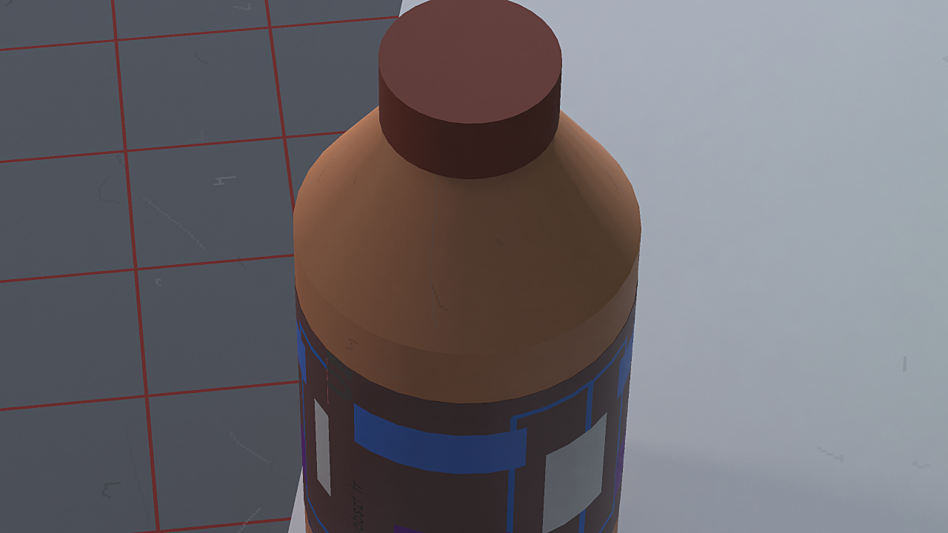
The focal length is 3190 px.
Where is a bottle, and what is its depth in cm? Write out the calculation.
Pixel: (465, 293)
Endpoints: (295, 266), (638, 266)
Span in pixels = 638 - 295 = 343 px
Physical span ~ 5.8 cm
Depth = focal length * physical span / span in pixels = 3190 * 5.8 / 343 = 53.9 cm
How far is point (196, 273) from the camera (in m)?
0.66
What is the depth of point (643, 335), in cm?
65.2
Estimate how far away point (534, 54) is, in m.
0.52
